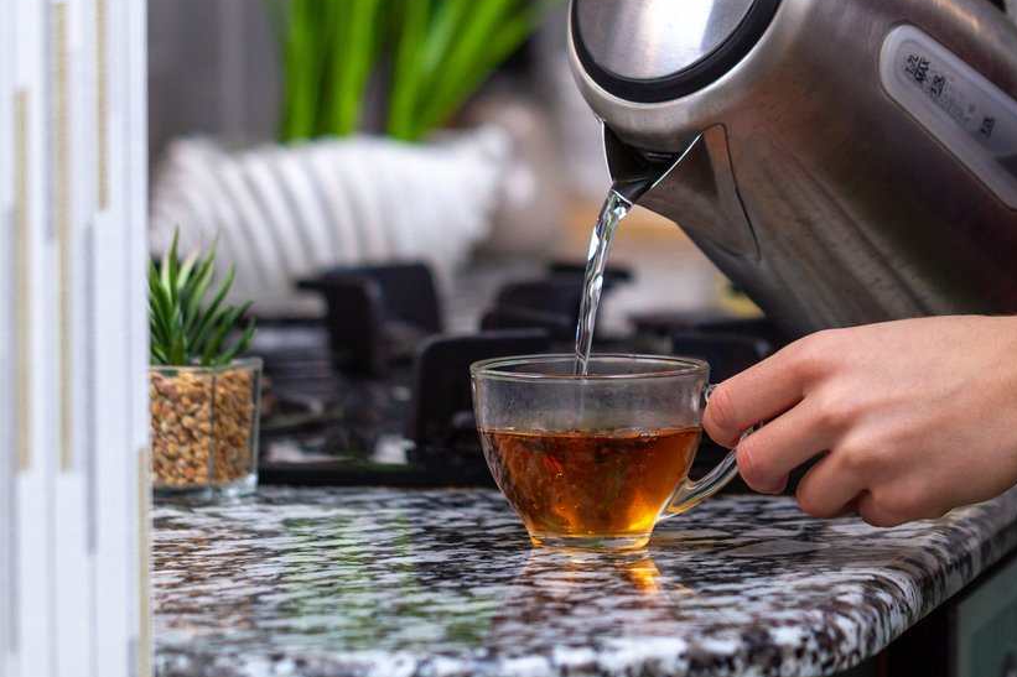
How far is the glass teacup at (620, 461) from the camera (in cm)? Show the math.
Opposite edges: (484, 452), (735, 452)
True size ≈ 9.7 cm
Size in pixels = 735 − 484 = 251 px
Focal length ≈ 3660 px
Depth = focal length × true size / size in pixels = 3660 × 9.7 / 251 = 141.4 cm
